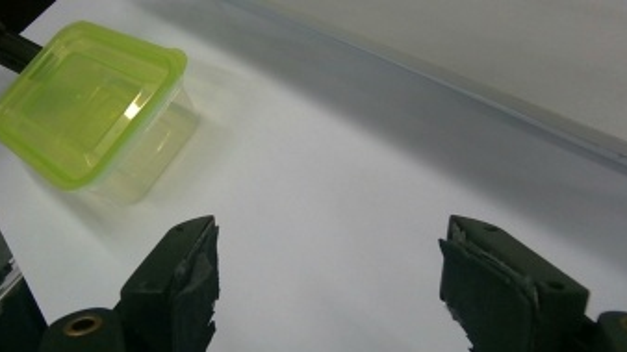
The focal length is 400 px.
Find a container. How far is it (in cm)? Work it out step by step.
Pixel: (93, 117)
Endpoints: (45, 179), (153, 45)
Apparent size = sqrt((153 - 45)^2 + (179 - 45)^2) = 172 px
True size: about 11.0 cm
Distance from the camera = focal length * true size / apparent size = 400 * 11.0 / 172 = 25.6 cm
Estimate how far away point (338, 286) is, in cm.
20.9
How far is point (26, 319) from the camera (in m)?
0.345
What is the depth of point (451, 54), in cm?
22.5
